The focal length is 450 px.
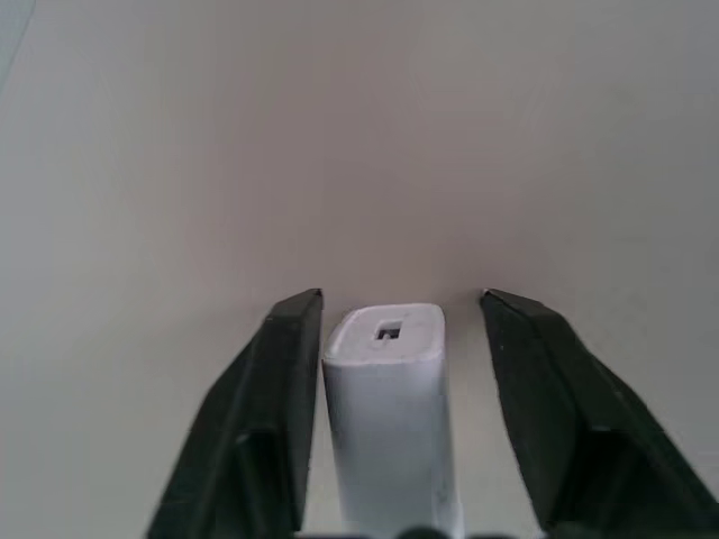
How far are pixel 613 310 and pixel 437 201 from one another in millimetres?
51

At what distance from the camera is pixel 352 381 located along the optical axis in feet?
0.282

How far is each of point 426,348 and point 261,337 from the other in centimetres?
3.2

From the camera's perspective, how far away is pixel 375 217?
0.114m

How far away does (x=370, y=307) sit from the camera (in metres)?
0.107

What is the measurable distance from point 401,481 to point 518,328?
3.8 centimetres

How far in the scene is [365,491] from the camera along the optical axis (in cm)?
8.8

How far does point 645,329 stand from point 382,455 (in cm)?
7.2

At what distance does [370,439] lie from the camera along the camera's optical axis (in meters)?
0.087

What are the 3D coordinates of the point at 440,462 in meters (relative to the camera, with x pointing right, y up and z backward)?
(0.016, -0.037, -0.085)

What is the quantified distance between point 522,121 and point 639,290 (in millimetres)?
50

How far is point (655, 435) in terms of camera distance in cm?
6.4

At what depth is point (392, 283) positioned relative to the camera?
0.382 ft

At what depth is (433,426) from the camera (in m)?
0.084

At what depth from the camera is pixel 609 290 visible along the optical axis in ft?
0.350

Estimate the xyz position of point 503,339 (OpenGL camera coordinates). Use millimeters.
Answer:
(31, -15, -93)

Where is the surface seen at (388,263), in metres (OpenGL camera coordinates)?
(0.007, 0.002, -0.116)

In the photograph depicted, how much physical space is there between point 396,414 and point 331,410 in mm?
14
